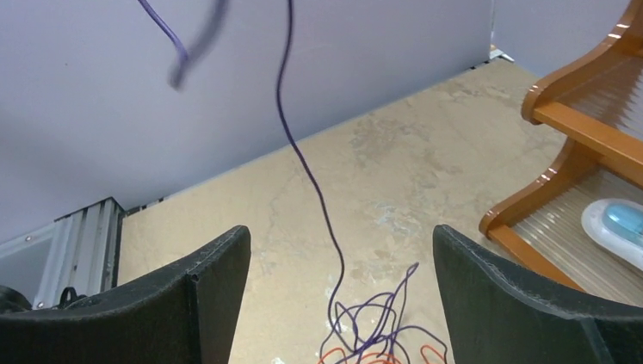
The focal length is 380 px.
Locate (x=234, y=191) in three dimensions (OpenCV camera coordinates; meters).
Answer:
(-0.133, 0.015, 0.584)

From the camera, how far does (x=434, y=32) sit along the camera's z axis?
64.7 centimetres

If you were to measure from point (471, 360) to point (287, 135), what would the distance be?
23.50 inches

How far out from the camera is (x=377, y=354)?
351 millimetres

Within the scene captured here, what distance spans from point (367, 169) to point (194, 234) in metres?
0.264

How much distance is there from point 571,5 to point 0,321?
64.6 cm

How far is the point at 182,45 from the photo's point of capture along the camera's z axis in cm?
53.6

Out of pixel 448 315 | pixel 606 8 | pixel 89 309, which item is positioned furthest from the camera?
pixel 606 8

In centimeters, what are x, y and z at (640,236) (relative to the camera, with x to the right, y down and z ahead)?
(29.8, 5.0, 32.6)

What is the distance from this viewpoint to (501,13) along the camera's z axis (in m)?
0.641

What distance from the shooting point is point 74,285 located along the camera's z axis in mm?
523

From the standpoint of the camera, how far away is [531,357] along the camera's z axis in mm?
68

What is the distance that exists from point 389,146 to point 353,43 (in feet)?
0.611

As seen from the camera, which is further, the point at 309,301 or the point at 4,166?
the point at 4,166

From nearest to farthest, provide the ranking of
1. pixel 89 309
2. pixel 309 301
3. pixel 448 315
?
pixel 89 309
pixel 448 315
pixel 309 301

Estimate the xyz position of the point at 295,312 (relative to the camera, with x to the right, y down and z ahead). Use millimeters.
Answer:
(-28, 143, 407)

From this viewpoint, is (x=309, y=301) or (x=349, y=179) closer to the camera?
(x=309, y=301)

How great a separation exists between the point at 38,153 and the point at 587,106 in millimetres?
687

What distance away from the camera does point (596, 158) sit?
0.406m

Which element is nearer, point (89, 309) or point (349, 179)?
point (89, 309)

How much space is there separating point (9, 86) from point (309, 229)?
426 mm

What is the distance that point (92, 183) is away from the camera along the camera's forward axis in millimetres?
619

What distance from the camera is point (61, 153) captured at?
0.574 meters
